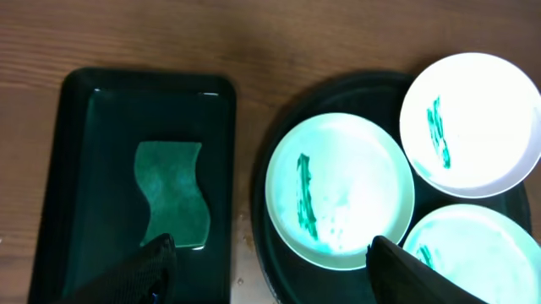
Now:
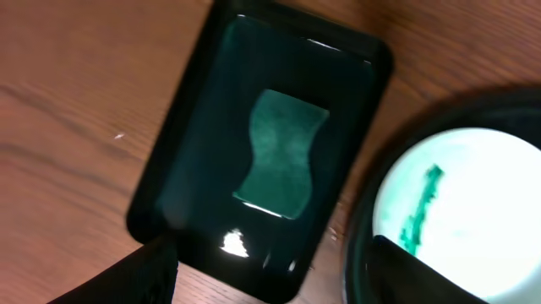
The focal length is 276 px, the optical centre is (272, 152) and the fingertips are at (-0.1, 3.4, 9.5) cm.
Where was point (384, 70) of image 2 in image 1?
[232, 97]
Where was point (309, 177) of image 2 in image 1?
[204, 202]
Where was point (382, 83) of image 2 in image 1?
[234, 107]
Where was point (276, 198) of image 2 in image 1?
[181, 231]
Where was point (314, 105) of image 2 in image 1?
[186, 142]
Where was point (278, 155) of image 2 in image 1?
[169, 194]
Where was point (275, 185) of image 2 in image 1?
[175, 220]
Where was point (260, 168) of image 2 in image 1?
[157, 212]
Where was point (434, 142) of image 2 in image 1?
[292, 137]
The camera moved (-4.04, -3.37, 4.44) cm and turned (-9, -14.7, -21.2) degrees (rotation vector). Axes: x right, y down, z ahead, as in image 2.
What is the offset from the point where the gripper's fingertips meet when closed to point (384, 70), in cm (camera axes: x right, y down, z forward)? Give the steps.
Match in image 1: (232, 97)
Lens distortion: small
Without the rotation = (232, 97) rotated by (9, 14.7, 21.2) degrees = (334, 52)
Parallax in x = 334 - 384 = -50 px
Pixels from centre = 334 - 272 = 62 px
Depth = (focal length × move right - pixels from centre × move ahead) / parallax = (276 × (-4.04) - 62 × 4.44) / (-50) = (-1115.04 - 275.28) / (-50) = -1390.32 / (-50) = 27.8 cm
Right of the camera = (x - centre x) × depth / focal length = (384 - 272) × 27.8 / 276 = 11.3 cm
Down from the camera = (y - centre y) × depth / focal length = (70 - 152) × 27.8 / 276 = -8.3 cm
Offset = (right, down, depth) - fingertips = (11.3, -8.3, 27.8) - (-0.1, 3.4, 9.5) = (11.4, -11.7, 18.3) cm
Between the fingers? no
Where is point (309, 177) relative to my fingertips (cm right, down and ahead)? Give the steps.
Match in image 1: (204, 202)
Lens distortion: small
Without the rotation = (204, 202) rotated by (9, 14.7, 21.2) degrees = (270, 144)
Parallax in x = 270 - 309 = -39 px
Pixels from centre = 270 - 272 = -2 px
Depth = (focal length × move right - pixels from centre × move ahead) / parallax = (276 × (-4.04) - (-2) × 4.44) / (-39) = (-1115.04 - (-8.88)) / (-39) = -1106.16 / (-39) = 28.4 cm
Right of the camera = (x - centre x) × depth / focal length = (309 - 272) × 28.4 / 276 = 3.8 cm
Down from the camera = (y - centre y) × depth / focal length = (177 - 152) × 28.4 / 276 = 2.6 cm
Offset = (right, down, depth) - fingertips = (3.8, 2.6, 28.4) - (-0.1, 3.4, 9.5) = (3.9, -0.8, 18.9) cm
Between the fingers? no
